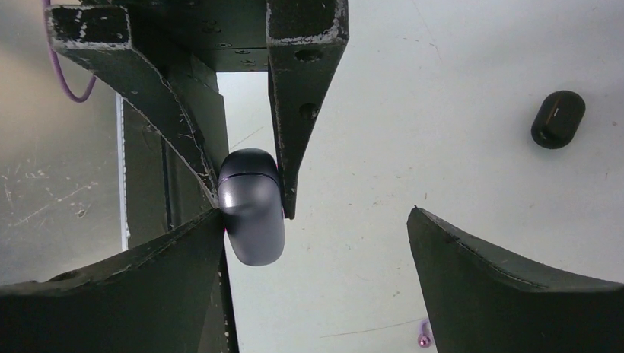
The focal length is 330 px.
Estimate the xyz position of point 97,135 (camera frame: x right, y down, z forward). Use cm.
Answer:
(-30.8, -5.8, 47.0)

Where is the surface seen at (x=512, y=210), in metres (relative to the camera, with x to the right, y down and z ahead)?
(0.212, 0.036, 0.341)

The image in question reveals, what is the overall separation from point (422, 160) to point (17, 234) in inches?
21.63

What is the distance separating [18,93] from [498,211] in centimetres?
70.9

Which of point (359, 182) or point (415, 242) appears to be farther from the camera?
point (359, 182)

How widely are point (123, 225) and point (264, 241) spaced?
35.6 cm

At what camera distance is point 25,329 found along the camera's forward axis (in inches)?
2.06

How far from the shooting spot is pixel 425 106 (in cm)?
38.7

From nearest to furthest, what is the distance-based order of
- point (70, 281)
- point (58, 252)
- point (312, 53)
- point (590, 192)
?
point (70, 281) < point (312, 53) < point (590, 192) < point (58, 252)

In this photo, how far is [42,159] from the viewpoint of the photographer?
47.9 centimetres

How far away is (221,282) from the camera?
0.384m

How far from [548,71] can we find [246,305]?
1.434ft

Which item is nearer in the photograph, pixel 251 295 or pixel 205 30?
pixel 205 30

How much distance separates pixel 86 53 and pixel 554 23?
0.479m

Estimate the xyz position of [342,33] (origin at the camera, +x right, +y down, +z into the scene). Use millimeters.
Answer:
(8, -37, 84)

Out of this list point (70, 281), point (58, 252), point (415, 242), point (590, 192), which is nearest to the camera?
point (70, 281)

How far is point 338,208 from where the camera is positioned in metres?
0.378

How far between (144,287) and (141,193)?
394mm

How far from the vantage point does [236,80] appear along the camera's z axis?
44.8 cm

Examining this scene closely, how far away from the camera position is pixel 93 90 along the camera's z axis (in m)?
0.493

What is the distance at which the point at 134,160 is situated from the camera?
445 mm

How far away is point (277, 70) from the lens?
98 mm
